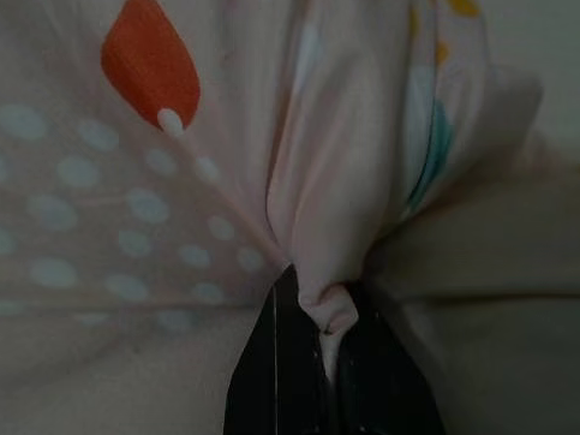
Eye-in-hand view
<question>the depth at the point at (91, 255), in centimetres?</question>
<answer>about 9.0 cm</answer>
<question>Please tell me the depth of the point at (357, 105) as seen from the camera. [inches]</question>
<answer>about 3.3 in</answer>
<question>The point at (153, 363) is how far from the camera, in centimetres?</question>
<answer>about 8.9 cm</answer>
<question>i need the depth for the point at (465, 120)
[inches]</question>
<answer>about 3.7 in</answer>
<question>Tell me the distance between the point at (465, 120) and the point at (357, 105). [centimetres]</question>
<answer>about 2.4 cm</answer>
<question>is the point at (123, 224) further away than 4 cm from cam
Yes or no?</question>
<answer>yes</answer>
